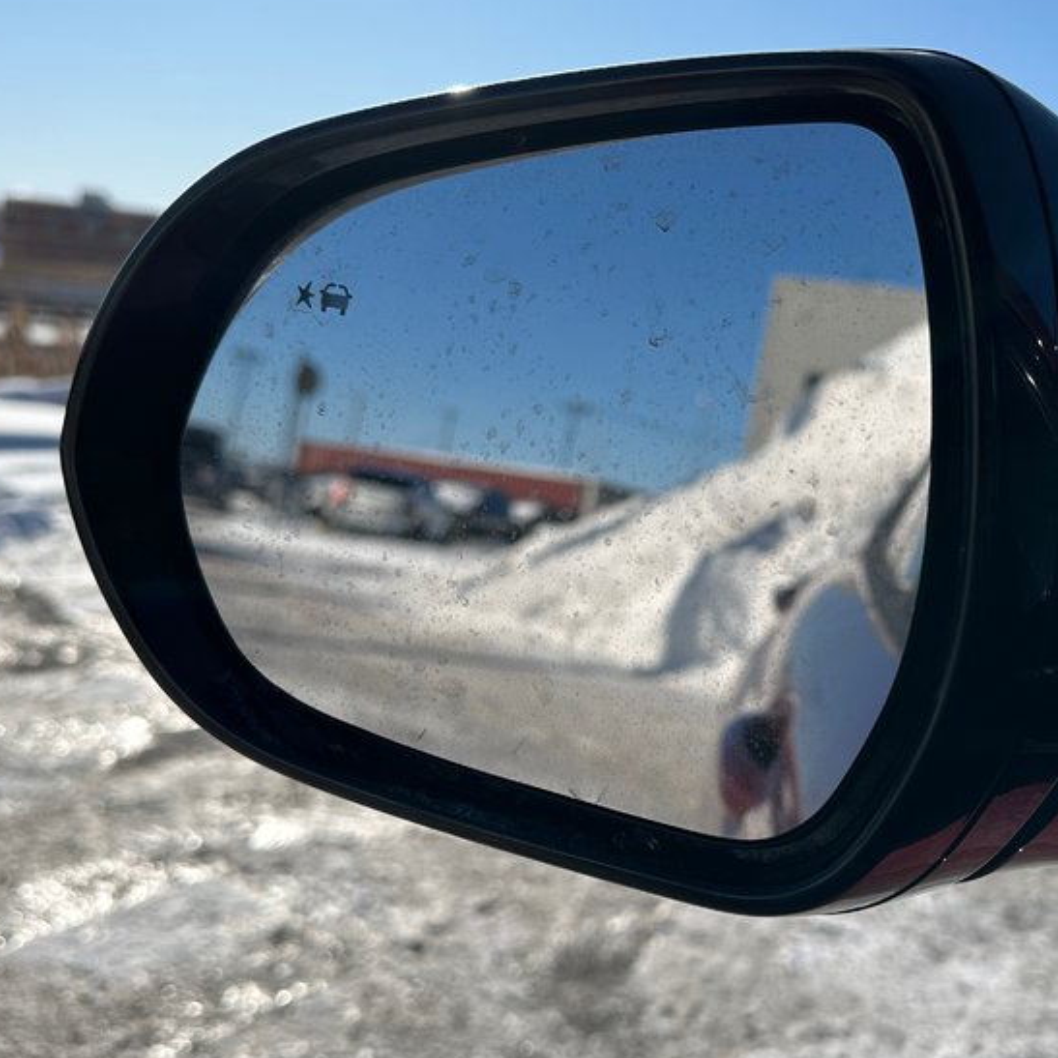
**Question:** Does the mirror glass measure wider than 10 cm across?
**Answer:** Yes

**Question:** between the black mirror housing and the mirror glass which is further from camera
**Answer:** mirror glass

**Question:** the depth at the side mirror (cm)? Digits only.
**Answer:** 46.3

